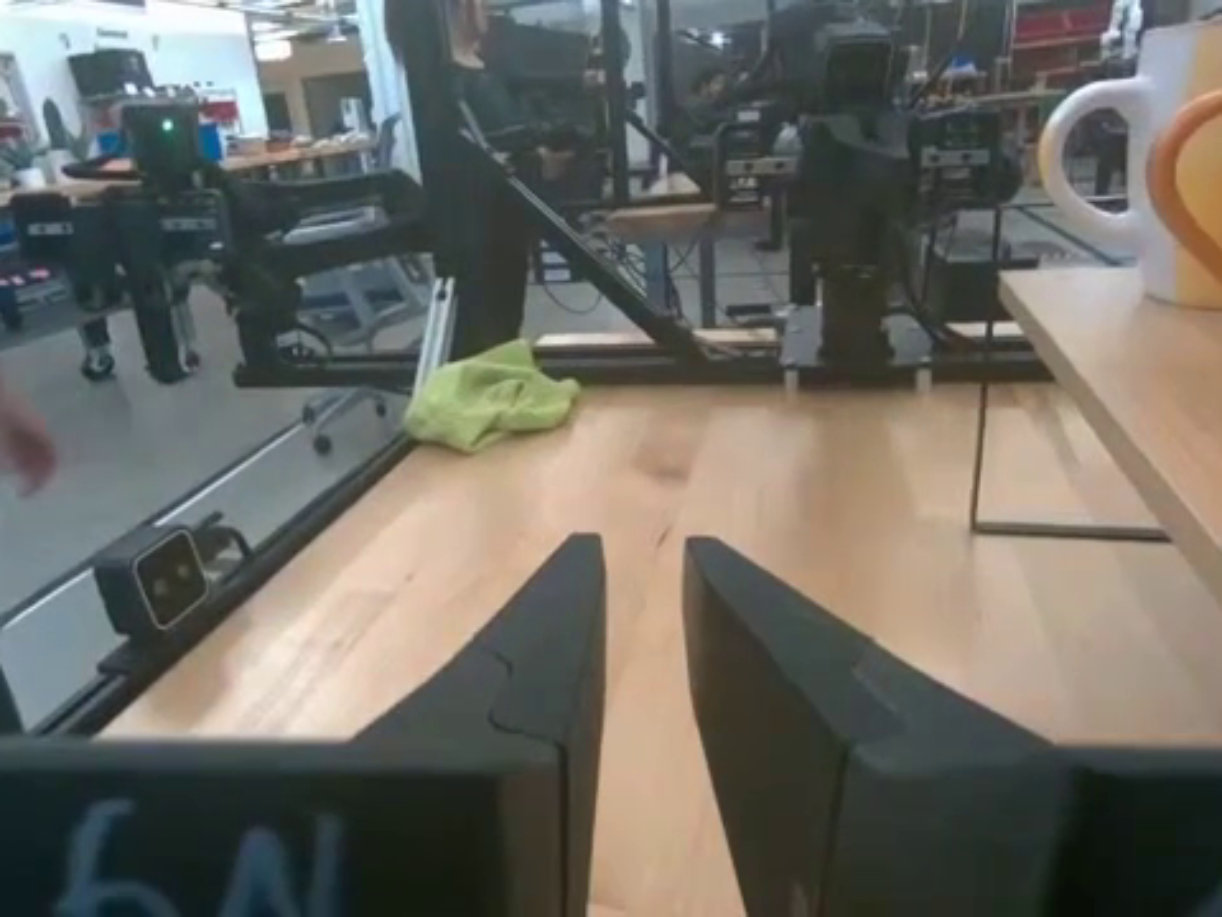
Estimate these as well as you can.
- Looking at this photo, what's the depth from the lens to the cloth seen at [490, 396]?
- 0.698 m
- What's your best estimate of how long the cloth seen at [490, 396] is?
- 0.130 m
